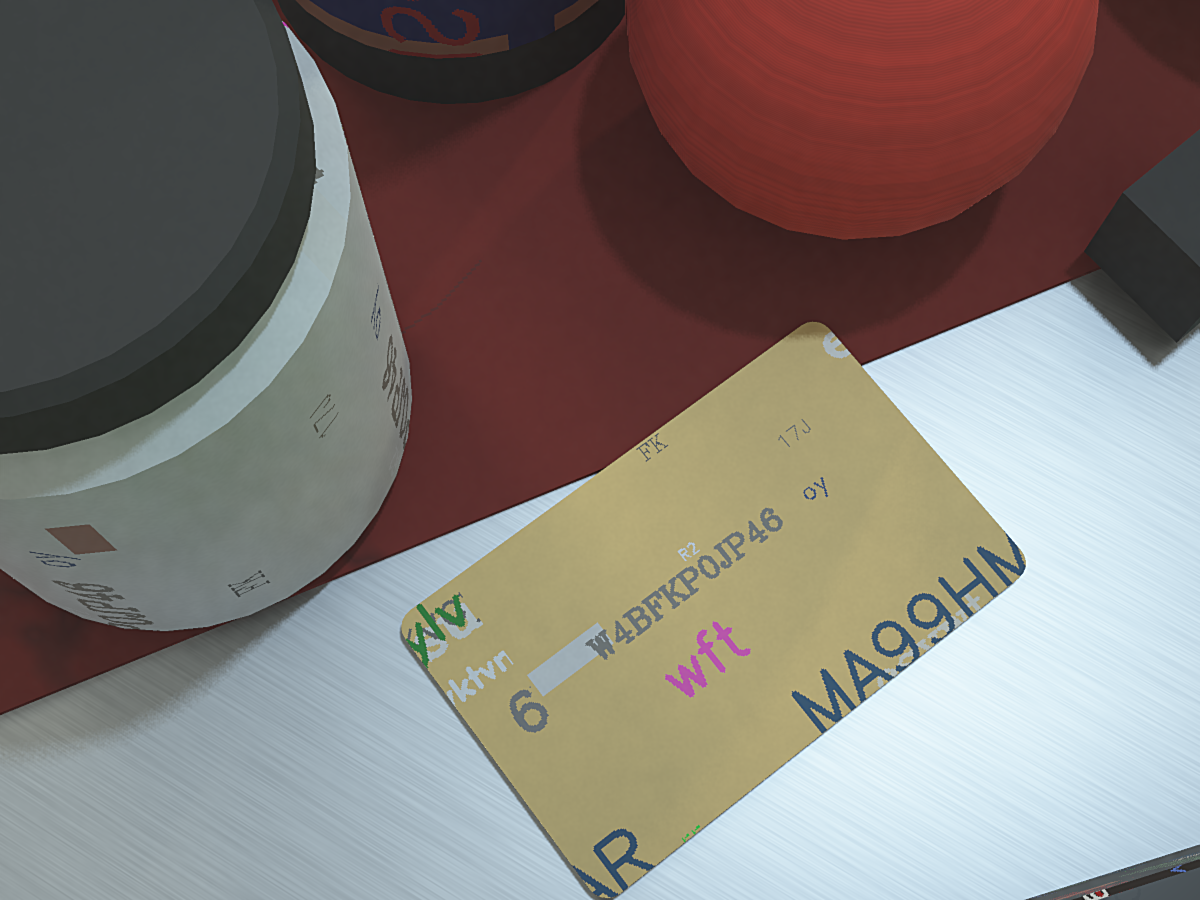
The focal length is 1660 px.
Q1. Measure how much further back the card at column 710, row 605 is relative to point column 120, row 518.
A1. 6.2 centimeters

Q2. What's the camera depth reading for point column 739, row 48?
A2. 23.0 centimeters

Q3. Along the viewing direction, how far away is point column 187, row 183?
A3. 17.6 centimeters

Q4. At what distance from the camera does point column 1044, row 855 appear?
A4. 25.0 centimeters

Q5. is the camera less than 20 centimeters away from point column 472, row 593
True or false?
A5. false

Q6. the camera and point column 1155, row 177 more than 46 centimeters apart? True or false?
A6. false

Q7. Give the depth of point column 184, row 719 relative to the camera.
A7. 25.6 centimeters

